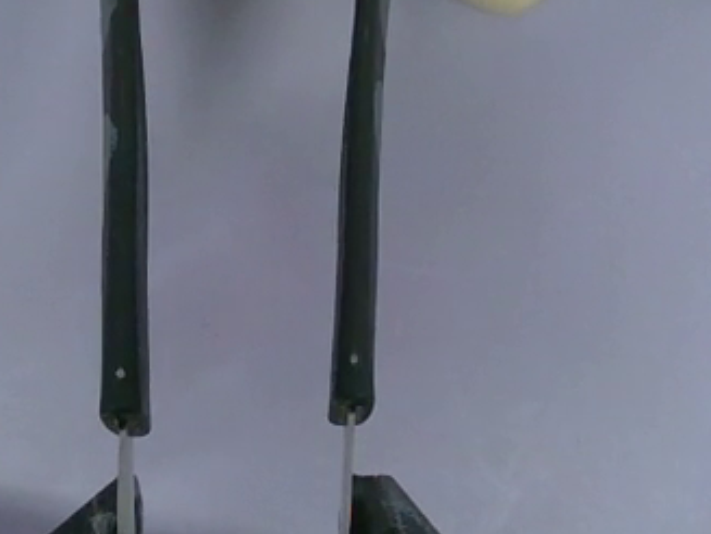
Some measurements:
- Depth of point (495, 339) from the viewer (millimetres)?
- Point (495, 339) sits 213 millimetres from the camera.
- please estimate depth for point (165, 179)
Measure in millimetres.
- Point (165, 179) sits 198 millimetres from the camera.
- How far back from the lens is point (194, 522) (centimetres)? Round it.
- Point (194, 522) is at a depth of 20 centimetres.
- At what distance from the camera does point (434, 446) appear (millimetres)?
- Point (434, 446) is at a depth of 210 millimetres.
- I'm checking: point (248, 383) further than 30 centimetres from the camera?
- Nope.
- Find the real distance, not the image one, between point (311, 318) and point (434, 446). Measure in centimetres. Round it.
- Point (311, 318) and point (434, 446) are 4 centimetres apart.
